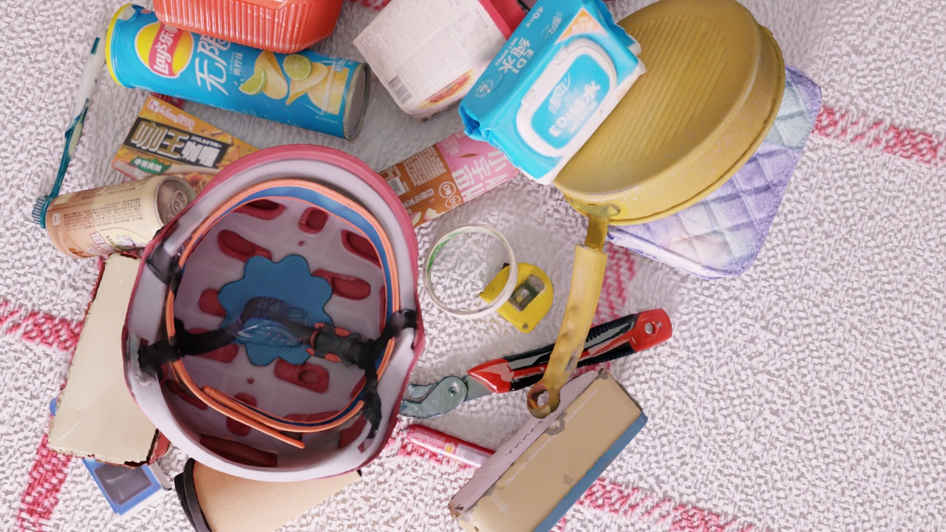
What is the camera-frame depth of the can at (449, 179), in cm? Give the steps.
Opposite edges: (399, 199), (496, 148)
True size across the view ≈ 9.6 cm
Apparent size = √((496 − 399)² + (199 − 148)²) = 110 px
Focal length ≈ 680 px
Distance = focal length × true size ÷ apparent size = 680 × 9.6 ÷ 110 = 59.3 cm
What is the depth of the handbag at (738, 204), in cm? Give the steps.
Opposite edges: (637, 252), (818, 85)
True size across the view ≈ 21.4 cm
Apparent size = √((818 − 637)² + (252 − 85)²) = 246 px
Distance = focal length × true size ÷ apparent size = 680 × 21.4 ÷ 246 = 59.2 cm
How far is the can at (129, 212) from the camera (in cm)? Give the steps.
Opposite edges: (43, 225), (196, 195)
True size across the view ≈ 13.3 cm
Apparent size = √((196 − 43)² + (225 − 195)²) = 156 px
Distance = focal length × true size ÷ apparent size = 680 × 13.3 ÷ 156 = 58.0 cm
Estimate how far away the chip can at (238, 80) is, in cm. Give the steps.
Opposite edges: (106, 38), (368, 103)
True size across the view ≈ 23.5 cm
Apparent size = √((368 − 106)² + (103 − 38)²) = 270 px
Distance = focal length × true size ÷ apparent size = 680 × 23.5 ÷ 270 = 59.2 cm
